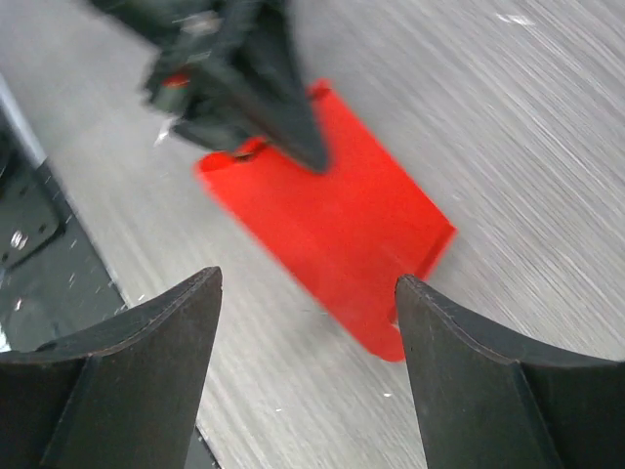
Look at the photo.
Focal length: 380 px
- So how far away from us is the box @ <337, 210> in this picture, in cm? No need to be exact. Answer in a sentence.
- The camera sees the box @ <337, 210> at a depth of 22cm.
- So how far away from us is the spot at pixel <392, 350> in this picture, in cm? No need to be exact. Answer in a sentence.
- The camera sees the spot at pixel <392, 350> at a depth of 24cm.
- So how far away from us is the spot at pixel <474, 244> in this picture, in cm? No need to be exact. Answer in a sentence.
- The camera sees the spot at pixel <474, 244> at a depth of 27cm.
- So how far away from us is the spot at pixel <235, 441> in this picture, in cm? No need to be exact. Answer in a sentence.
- The camera sees the spot at pixel <235, 441> at a depth of 27cm.
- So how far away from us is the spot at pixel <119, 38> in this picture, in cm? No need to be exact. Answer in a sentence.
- The camera sees the spot at pixel <119, 38> at a depth of 34cm.
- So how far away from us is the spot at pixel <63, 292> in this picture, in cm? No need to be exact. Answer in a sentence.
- The camera sees the spot at pixel <63, 292> at a depth of 31cm.
